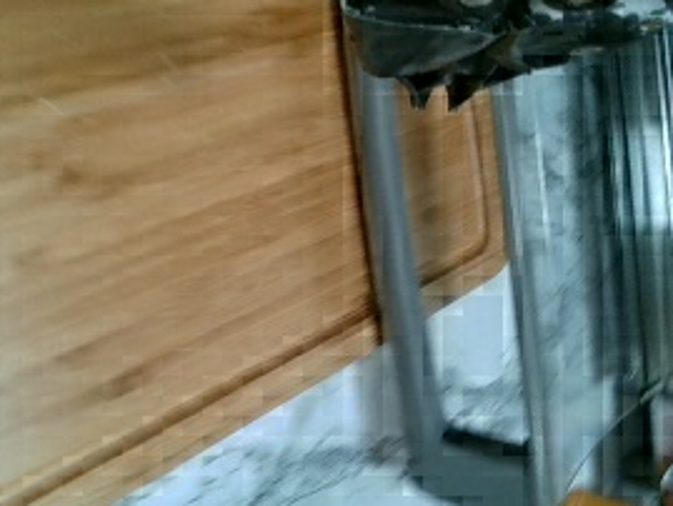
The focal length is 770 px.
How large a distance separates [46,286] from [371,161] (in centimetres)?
13.7

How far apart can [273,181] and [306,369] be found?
0.250ft

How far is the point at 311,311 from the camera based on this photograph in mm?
311

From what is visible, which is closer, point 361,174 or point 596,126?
point 361,174

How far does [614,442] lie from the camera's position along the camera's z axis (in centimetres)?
47.9

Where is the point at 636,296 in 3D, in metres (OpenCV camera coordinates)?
(0.170, 0.025, 0.448)

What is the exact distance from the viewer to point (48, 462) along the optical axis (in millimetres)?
248

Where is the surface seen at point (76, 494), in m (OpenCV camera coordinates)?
(-0.085, 0.079, 0.253)

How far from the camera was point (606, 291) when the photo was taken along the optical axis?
471 millimetres

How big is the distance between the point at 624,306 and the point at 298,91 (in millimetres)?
257

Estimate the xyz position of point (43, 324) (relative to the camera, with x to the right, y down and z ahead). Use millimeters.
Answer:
(-94, 23, 245)

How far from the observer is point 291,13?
0.995 ft

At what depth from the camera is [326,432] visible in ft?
1.125

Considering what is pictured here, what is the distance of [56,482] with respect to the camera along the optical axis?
9.82 inches

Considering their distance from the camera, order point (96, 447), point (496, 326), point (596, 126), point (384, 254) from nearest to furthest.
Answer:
point (96, 447)
point (384, 254)
point (496, 326)
point (596, 126)

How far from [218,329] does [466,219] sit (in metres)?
0.142

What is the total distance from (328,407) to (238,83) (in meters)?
0.147

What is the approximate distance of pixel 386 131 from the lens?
312 mm

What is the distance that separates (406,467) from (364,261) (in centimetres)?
11.0

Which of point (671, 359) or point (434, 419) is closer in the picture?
point (434, 419)

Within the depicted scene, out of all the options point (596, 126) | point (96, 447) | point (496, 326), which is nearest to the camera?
point (96, 447)

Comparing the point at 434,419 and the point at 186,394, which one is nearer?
the point at 186,394

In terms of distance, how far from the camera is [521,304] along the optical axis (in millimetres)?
297
